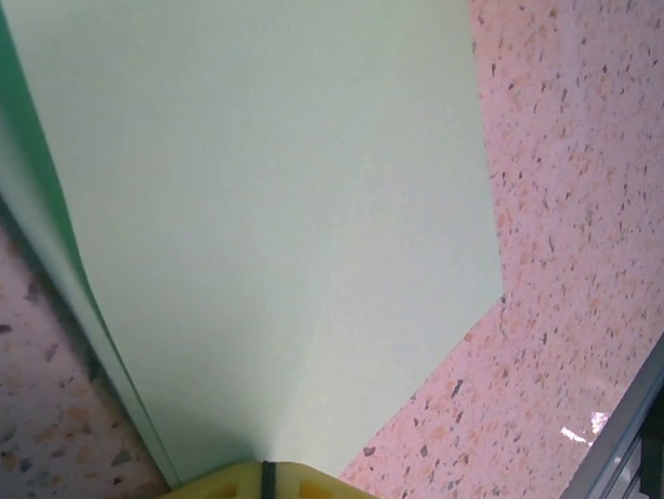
end effector approach offset of the paper at <265, 139>	0.015 m
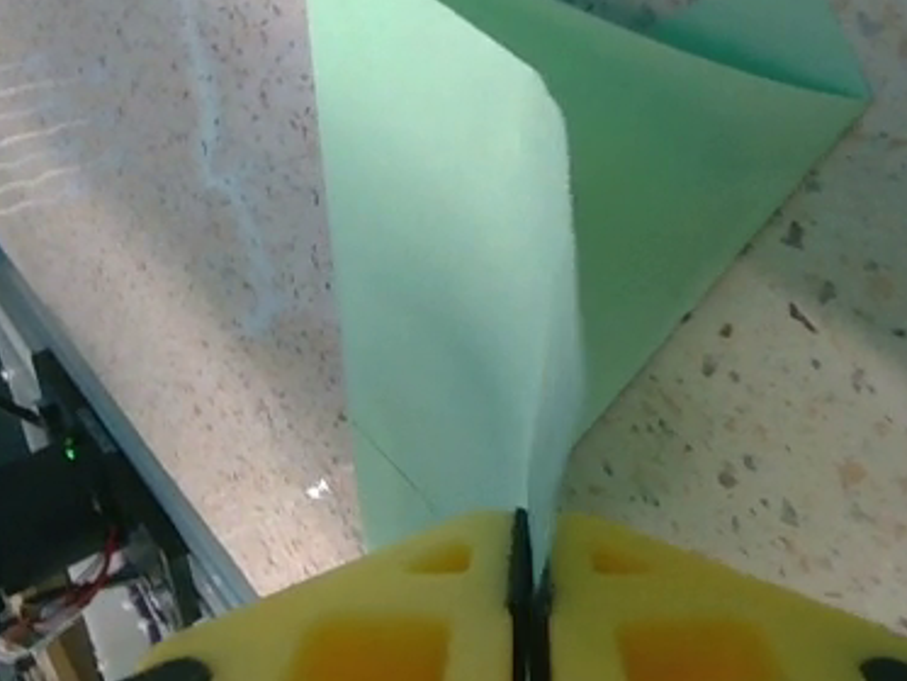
end effector approach offset of the slim pale green paper plane at <662, 144>	0.035 m
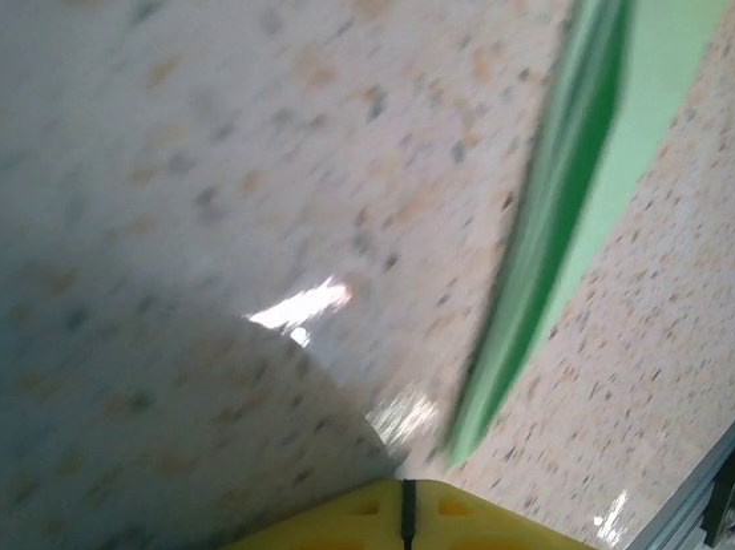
end effector approach offset of the slim pale green paper plane at <633, 52>	0.043 m
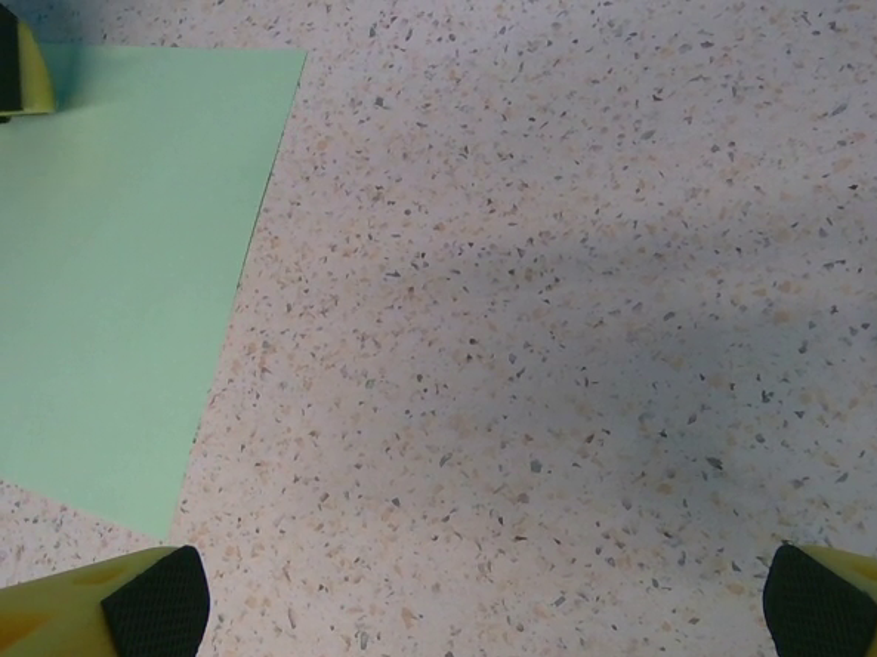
end effector approach offset of the pale mint-green paper sheet at <133, 188>	0.182 m
